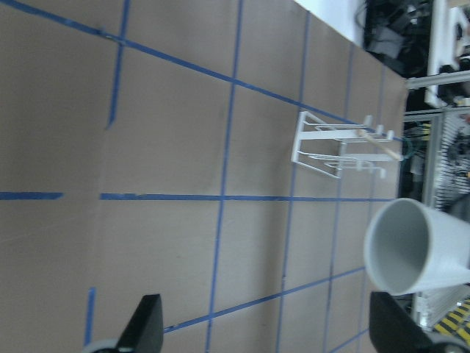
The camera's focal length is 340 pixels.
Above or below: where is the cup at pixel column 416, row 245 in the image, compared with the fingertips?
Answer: Above.
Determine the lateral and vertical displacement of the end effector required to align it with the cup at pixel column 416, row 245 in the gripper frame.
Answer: Right 17.9 cm; down 3.8 cm.
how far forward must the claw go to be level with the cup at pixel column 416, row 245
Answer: 20.3 cm.
